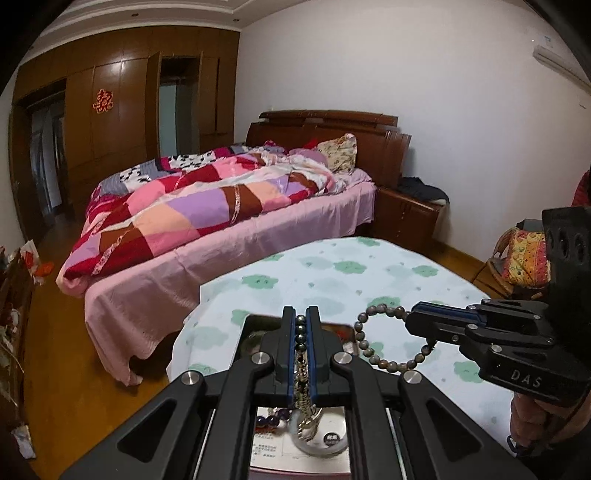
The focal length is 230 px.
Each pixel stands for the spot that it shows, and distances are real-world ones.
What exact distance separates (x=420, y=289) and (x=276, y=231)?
749 mm

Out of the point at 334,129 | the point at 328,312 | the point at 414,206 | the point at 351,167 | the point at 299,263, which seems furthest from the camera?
the point at 334,129

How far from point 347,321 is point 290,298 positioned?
0.347ft

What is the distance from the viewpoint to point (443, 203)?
4.769 ft

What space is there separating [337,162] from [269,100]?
1.68 m

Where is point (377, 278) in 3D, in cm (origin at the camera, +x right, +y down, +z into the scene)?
(16.4, 4.9, 44.7)

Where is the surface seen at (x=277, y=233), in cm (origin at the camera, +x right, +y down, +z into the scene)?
(-9.5, -10.1, 105.8)

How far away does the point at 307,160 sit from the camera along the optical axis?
5.030 feet

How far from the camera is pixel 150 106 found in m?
1.96

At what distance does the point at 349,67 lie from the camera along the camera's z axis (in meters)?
1.65

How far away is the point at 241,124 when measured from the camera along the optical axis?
3.04 m

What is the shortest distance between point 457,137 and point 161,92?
13.451 ft

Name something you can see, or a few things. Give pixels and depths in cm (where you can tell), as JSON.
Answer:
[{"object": "open metal tin", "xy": [258, 320], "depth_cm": 29.5}, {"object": "wooden nightstand", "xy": [410, 217], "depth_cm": 152.7}, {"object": "grey-brown bead bracelet", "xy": [364, 345]}, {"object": "pale bangle", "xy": [317, 441]}, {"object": "patterned cushion", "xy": [526, 258]}, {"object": "green-cloud cloth", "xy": [369, 273], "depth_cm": 46.1}]

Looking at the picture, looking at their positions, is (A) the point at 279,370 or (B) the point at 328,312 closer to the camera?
(A) the point at 279,370

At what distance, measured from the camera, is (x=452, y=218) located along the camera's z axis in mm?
1610

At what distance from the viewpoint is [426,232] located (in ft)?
4.82

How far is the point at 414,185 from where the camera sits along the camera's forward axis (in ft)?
5.28

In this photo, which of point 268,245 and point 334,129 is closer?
point 268,245
